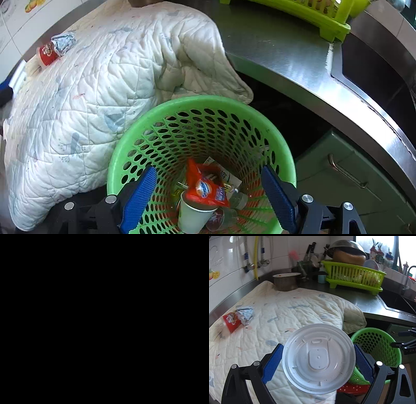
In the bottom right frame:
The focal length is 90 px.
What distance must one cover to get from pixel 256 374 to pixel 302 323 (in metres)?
0.253

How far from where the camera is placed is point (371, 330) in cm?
36.4

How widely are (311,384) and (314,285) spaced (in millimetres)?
613

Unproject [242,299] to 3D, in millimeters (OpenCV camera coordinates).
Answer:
(-398, -110, 392)

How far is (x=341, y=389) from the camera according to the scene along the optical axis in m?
0.349

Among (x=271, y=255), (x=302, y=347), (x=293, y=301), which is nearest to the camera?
(x=302, y=347)

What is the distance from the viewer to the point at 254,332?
0.275 metres

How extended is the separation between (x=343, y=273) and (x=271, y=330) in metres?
0.482

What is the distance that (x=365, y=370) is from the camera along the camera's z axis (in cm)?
6.9

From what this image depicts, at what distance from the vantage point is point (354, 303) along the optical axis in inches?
16.42

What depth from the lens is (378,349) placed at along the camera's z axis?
378mm

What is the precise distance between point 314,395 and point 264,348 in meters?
0.185

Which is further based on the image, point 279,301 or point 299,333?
point 279,301

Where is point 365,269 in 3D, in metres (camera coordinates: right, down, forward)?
(0.304, -0.293, 0.400)

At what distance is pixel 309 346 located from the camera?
4.61 inches

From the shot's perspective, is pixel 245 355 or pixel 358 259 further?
pixel 358 259

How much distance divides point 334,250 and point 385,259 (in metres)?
0.616

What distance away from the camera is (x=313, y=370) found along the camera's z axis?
101 mm

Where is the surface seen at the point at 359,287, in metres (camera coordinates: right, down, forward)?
(0.297, -0.206, 0.497)

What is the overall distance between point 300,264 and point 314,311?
46.7cm

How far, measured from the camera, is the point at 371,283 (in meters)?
0.451

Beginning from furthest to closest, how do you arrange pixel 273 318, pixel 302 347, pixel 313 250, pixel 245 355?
1. pixel 313 250
2. pixel 273 318
3. pixel 245 355
4. pixel 302 347

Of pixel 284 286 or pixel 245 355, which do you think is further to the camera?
pixel 284 286
